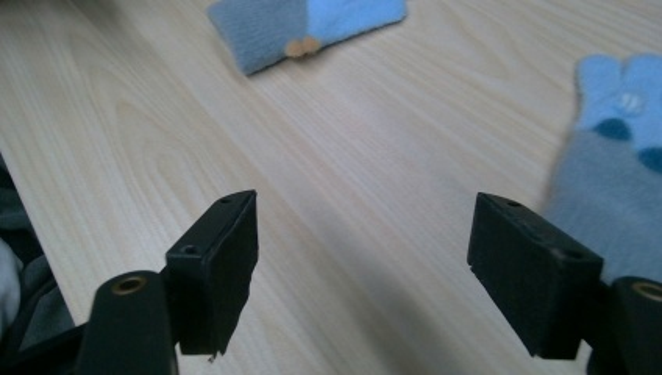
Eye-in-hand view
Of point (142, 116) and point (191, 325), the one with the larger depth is point (142, 116).
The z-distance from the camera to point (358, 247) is 15.0 cm.
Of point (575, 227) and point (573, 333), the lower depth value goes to point (573, 333).
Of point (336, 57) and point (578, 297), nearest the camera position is point (578, 297).
